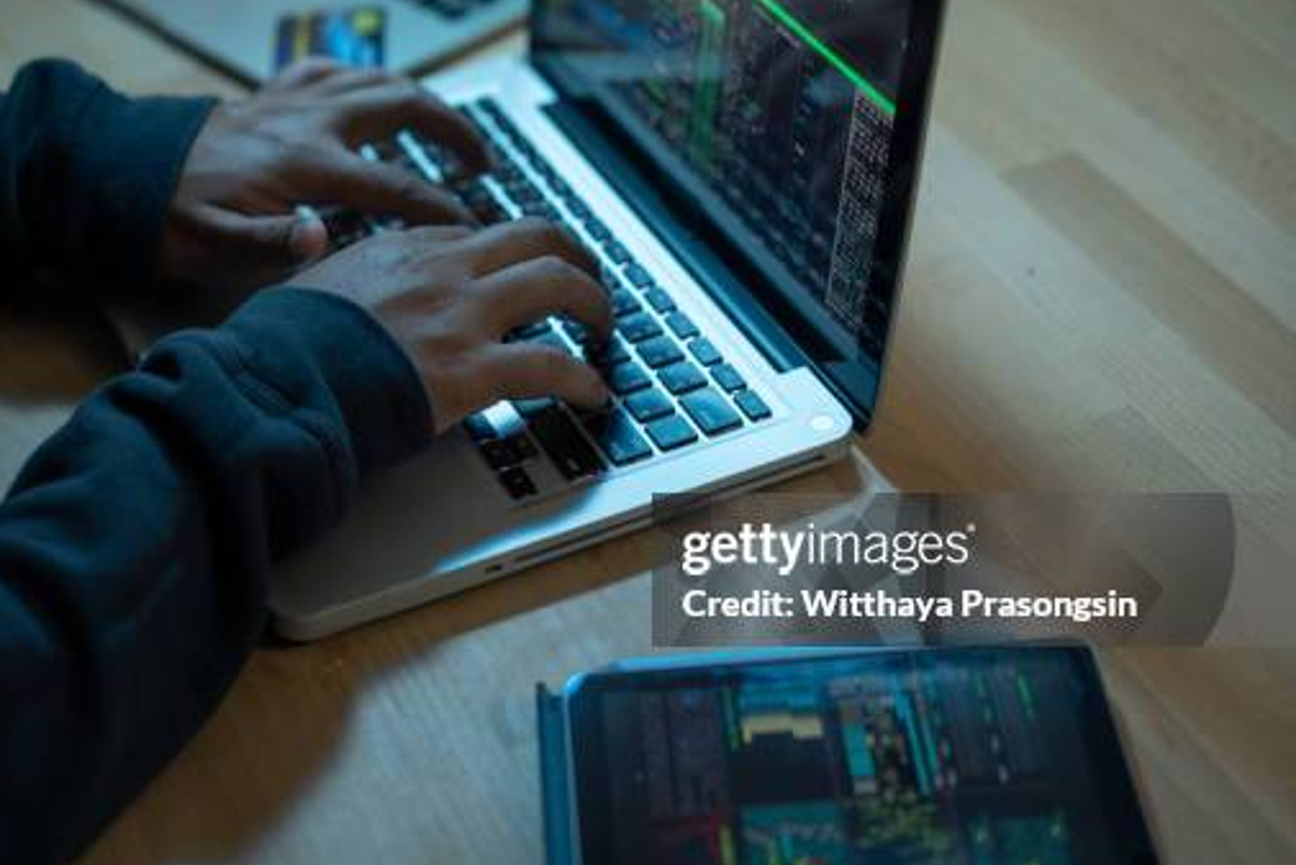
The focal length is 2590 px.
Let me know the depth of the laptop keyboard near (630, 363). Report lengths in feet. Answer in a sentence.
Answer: In camera coordinates, the laptop keyboard near (630, 363) has a depth of 4.2 feet.
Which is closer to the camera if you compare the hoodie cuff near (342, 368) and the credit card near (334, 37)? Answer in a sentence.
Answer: Of the hoodie cuff near (342, 368) and the credit card near (334, 37), the one in front from the camera's view is the hoodie cuff.
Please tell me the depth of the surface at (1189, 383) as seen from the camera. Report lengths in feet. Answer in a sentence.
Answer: The photo places the surface at (1189, 383) at a depth of 4.3 feet.
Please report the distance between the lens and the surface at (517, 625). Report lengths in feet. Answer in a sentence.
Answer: The distance between the lens and the surface at (517, 625) is 4.0 feet.
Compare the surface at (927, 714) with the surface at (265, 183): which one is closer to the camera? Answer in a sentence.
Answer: In the comparison between the surface at (927, 714) and the surface at (265, 183), the closer to the camera is the surface at (927, 714).
